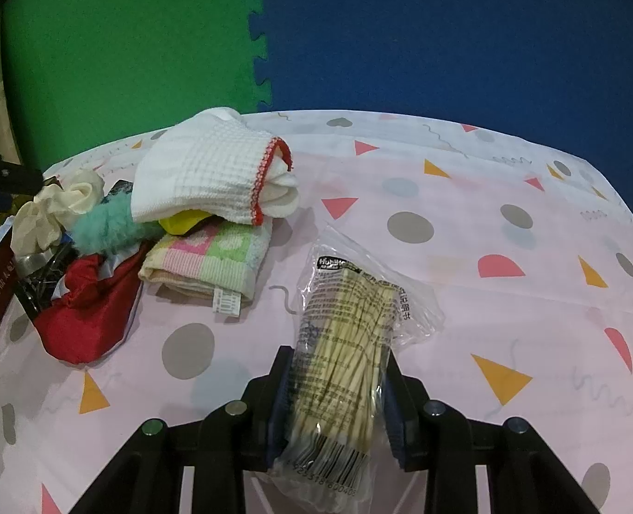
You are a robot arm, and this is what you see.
What's the spatial distance between the pale pink tablecloth @ 499,246 and the spot at 167,87 (cm)?
Answer:
50.3 centimeters
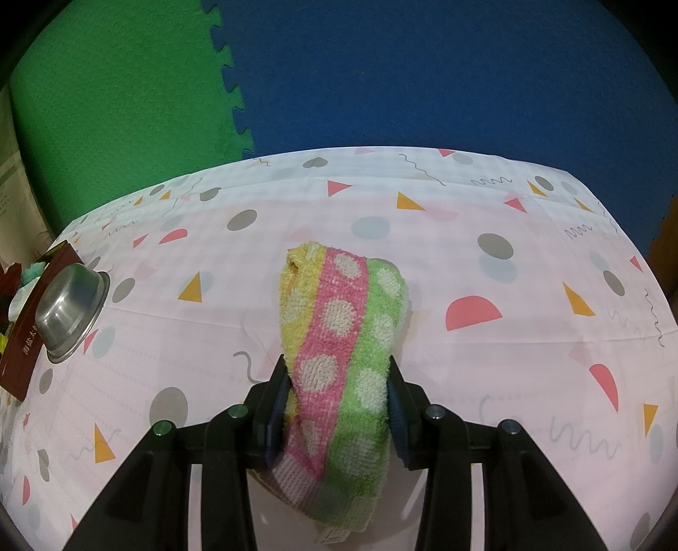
What's the spatial distance between the pink patterned tablecloth @ 509,360 and the spot at 209,157 (cm)?
Answer:
46.2 centimeters
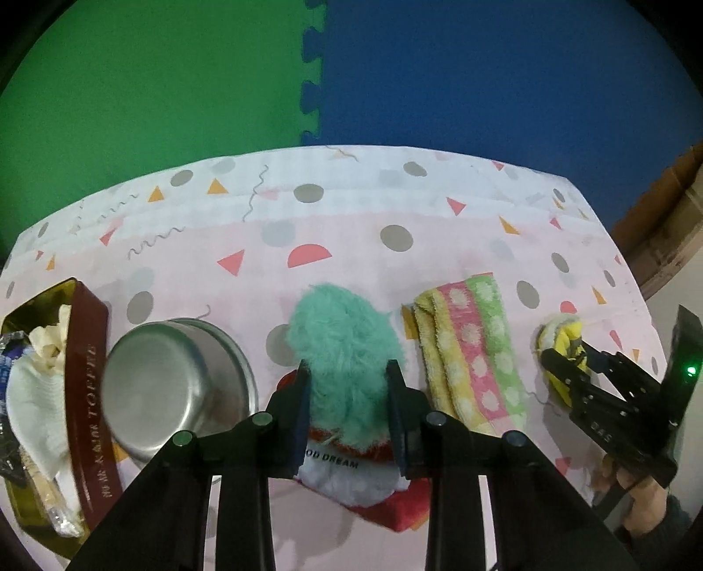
What's the spatial distance between the teal fluffy ball @ 345,352 and the spot at 407,242 (cm)?
Answer:
16.1 centimeters
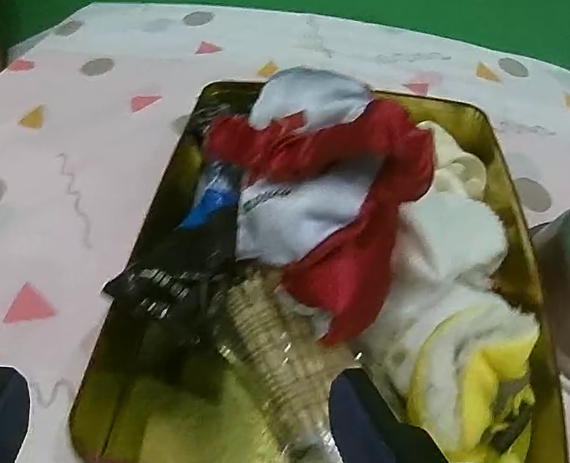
What's the spatial distance between the gold tin @ 148,425 and the yellow cloth @ 491,375 (cm)?
Answer:
13.6 centimeters
